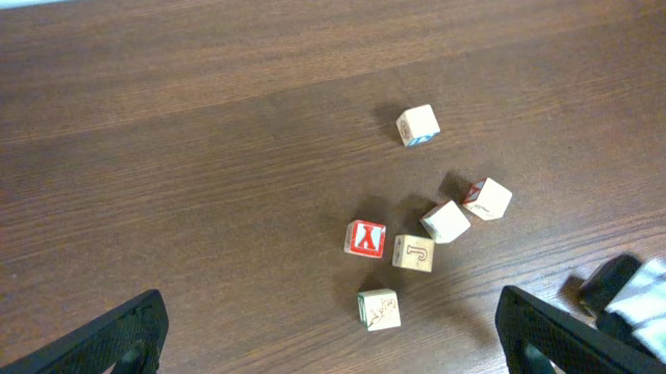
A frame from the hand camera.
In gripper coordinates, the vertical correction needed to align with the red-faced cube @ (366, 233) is 10 cm down.
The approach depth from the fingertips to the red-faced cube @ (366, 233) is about 19 cm.
